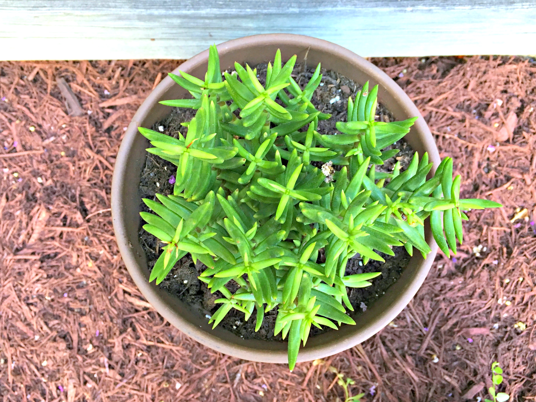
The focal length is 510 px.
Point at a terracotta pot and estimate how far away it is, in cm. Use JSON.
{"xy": [133, 200], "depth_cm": 40.2}
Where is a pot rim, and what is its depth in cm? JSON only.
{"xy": [154, 291], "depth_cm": 38.4}
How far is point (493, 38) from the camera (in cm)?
45.4
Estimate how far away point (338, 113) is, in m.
0.419
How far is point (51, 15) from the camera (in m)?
0.423
